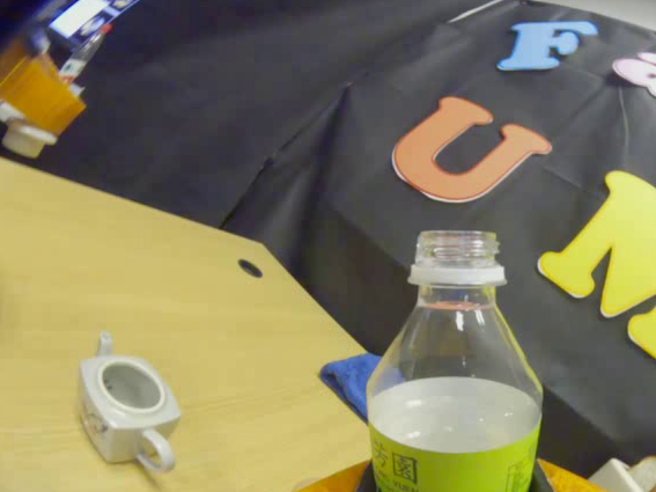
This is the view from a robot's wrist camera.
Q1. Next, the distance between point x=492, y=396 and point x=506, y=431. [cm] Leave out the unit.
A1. 1.3

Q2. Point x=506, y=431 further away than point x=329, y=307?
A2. Nope

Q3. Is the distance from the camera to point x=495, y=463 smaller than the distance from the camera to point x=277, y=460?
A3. Yep

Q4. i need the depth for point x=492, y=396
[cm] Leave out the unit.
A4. 9.2

